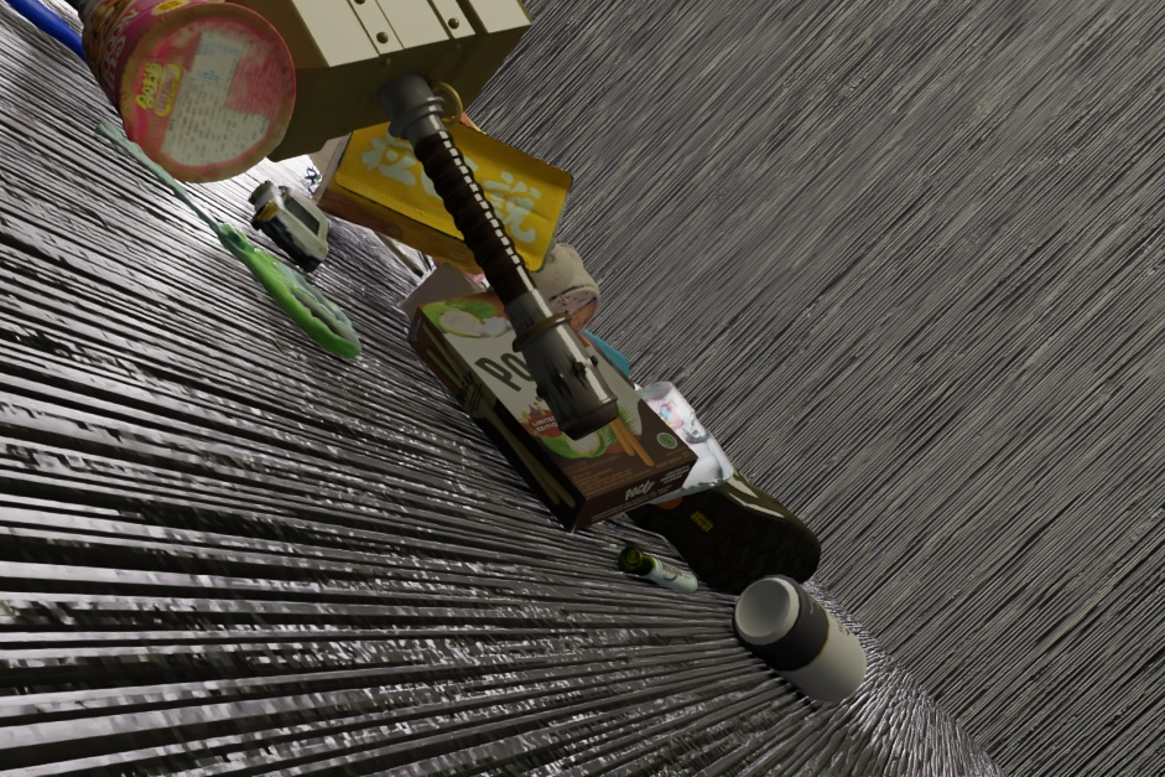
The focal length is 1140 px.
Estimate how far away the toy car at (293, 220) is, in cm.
71.2
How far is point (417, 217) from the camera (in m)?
0.848
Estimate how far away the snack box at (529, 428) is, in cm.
75.6
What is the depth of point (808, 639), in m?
0.875
